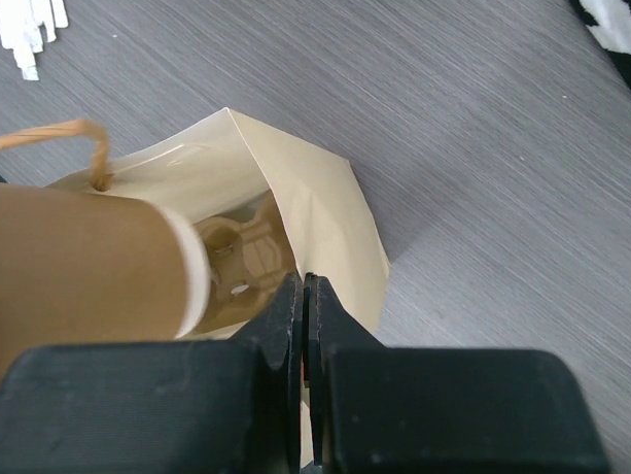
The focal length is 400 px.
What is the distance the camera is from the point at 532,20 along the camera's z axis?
14.13 inches

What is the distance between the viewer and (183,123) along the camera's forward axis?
0.43m

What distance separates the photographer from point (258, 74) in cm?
41.0

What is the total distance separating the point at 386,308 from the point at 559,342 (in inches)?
6.47

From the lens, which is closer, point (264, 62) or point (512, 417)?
point (512, 417)

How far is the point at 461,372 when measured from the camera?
0.110 ft

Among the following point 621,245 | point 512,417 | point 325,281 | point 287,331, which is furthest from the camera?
point 621,245

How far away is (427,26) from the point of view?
14.80 inches

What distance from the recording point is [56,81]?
0.45 meters

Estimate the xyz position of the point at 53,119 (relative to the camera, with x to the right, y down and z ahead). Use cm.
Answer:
(-30.2, -13.6, 45.9)

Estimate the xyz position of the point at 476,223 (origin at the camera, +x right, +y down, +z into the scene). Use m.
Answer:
(0.153, -0.013, 0.383)

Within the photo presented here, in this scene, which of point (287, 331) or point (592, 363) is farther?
point (592, 363)

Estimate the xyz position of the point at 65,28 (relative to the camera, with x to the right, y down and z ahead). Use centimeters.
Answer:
(-28.0, -23.3, 44.5)

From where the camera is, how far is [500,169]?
14.77 inches

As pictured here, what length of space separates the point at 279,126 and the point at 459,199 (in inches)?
7.58

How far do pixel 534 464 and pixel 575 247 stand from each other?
407 millimetres

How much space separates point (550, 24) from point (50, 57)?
0.52m

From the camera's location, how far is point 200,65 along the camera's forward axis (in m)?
0.42

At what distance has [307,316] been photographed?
0.10 m

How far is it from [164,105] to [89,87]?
95mm

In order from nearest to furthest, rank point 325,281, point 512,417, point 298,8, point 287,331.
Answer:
point 512,417 < point 287,331 < point 325,281 < point 298,8

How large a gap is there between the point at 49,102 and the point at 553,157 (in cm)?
53.7

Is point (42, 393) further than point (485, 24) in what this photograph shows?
No
